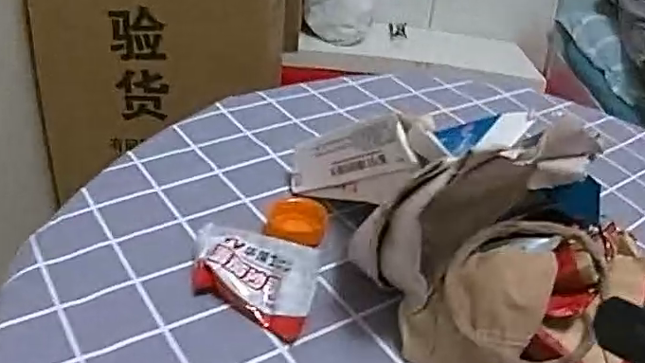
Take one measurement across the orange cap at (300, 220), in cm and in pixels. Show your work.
Real span ≈ 3.2 cm
Opposite edges: (266, 212), (327, 227)
Apparent span = √((327 - 266)² + (227 - 212)²) = 63 px
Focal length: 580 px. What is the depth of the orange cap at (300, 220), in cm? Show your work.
Distance = focal length · real span / apparent span = 580 · 3.2 / 63 = 29.5 cm
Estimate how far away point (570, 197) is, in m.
0.225
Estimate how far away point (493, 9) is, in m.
1.481
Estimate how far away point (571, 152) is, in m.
0.206
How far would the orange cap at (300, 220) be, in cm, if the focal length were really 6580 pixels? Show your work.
Distance = focal length · real span / apparent span = 6580 · 3.2 / 63 = 334.2 cm
